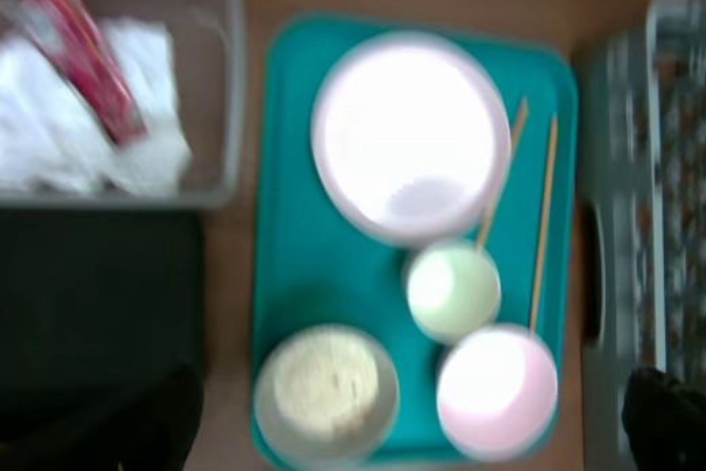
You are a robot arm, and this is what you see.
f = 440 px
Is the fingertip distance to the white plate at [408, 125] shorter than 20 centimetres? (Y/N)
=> N
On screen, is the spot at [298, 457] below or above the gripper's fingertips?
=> In the camera image, the spot at [298, 457] is below the gripper's fingertips.
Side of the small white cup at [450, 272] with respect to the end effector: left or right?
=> Right, as far as I can tell.
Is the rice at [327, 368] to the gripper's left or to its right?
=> Left, judging by the image.
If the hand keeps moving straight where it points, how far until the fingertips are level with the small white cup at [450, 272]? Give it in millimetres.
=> The small white cup at [450, 272] is 228 millimetres ahead.
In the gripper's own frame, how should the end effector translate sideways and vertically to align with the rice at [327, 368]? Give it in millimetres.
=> To line the gripper up with the rice at [327, 368] in its own frame, it should move 81 millimetres to the left and 220 millimetres down.
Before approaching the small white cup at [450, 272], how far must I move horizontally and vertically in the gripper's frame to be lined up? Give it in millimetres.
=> To line the gripper up with the small white cup at [450, 272] in its own frame, it should move 28 millimetres to the right and 114 millimetres down.
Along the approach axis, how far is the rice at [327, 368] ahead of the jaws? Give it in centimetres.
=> I'd say 23.4 centimetres.
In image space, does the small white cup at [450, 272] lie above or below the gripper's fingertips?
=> In the frame, the small white cup at [450, 272] is above the gripper's fingertips.
